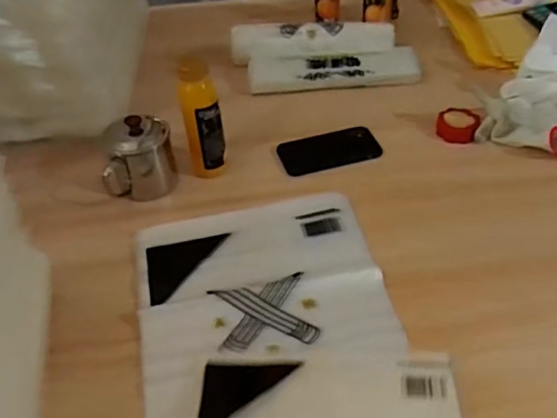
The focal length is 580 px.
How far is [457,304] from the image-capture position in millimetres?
660

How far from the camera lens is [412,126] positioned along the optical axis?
2.947ft

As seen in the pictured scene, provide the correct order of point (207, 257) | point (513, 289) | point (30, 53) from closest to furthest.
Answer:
point (513, 289) → point (207, 257) → point (30, 53)

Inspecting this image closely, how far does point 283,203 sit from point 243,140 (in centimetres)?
17.2

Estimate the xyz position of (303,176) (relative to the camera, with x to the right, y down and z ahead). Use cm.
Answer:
(3.6, -4.7, 83.4)

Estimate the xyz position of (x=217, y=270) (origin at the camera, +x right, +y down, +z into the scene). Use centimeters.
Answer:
(-7.4, 7.5, 70.5)

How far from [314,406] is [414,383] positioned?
0.11 metres

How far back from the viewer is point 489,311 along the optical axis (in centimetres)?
63.9

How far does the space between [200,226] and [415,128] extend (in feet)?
1.22

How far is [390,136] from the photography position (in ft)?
2.90

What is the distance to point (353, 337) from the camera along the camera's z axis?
2.036 feet

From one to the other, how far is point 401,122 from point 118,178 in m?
0.44

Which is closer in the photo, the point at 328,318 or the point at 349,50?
the point at 328,318

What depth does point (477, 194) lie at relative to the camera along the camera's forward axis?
2.534 ft

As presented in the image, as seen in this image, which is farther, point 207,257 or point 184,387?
point 207,257

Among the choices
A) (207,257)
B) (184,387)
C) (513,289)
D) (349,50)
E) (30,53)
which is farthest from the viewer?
(349,50)

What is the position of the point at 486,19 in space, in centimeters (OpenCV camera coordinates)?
(39.3, -35.8, 108.0)

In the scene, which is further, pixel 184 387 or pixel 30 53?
pixel 30 53

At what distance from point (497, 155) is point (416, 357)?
1.227ft

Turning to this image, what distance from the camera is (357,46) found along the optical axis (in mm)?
1003

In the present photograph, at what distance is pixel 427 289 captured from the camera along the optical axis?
0.69m

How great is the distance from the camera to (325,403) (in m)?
0.55
